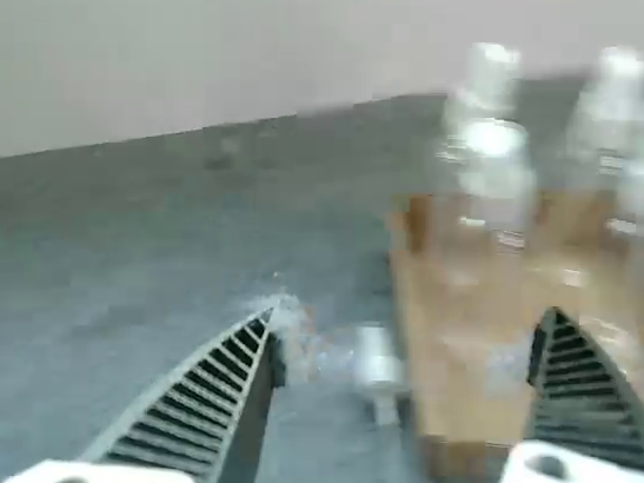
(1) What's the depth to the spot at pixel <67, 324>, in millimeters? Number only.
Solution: 324
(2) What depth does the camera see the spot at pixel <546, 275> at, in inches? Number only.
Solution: 12.8
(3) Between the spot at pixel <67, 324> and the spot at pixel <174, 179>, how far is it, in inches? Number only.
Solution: 5.4
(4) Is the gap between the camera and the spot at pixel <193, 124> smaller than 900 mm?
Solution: yes
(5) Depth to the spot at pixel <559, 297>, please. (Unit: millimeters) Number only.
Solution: 314
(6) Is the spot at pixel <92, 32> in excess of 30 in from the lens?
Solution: no
